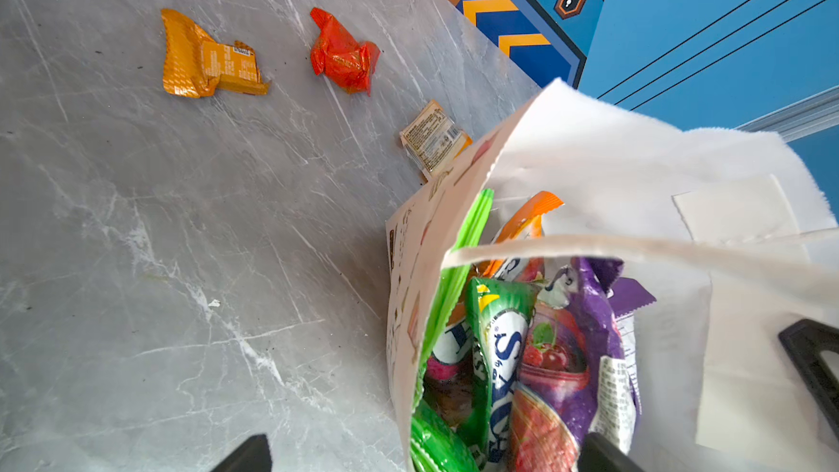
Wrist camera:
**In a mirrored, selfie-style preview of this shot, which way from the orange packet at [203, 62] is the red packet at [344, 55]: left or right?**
Left.

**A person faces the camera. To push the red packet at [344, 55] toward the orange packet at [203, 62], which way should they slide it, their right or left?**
Right.

